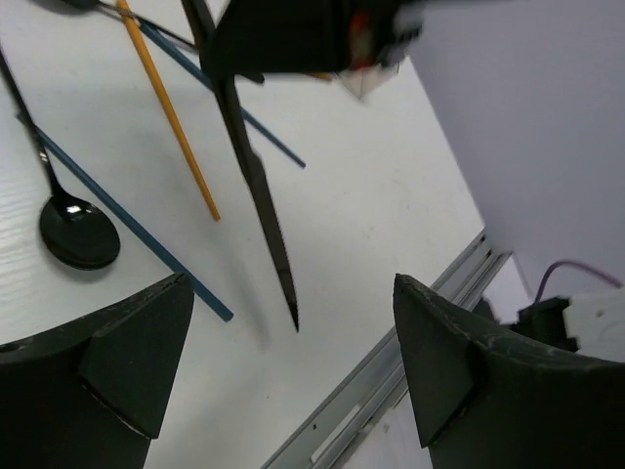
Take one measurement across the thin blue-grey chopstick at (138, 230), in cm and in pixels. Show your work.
Physical size ≈ 16.9 cm
Opposite edges: (41, 137), (230, 318)
Apparent size = √((230 − 41)² + (318 − 137)²) = 262 px
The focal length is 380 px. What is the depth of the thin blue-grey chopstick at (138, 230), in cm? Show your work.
Depth = focal length × physical size ÷ apparent size = 380 × 16.9 ÷ 262 = 24.5 cm
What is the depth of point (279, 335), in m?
0.316
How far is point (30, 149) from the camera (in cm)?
22.7
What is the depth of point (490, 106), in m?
0.672
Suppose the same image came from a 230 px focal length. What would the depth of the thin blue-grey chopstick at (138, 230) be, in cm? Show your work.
Depth = focal length × physical size ÷ apparent size = 230 × 16.9 ÷ 262 = 14.8 cm
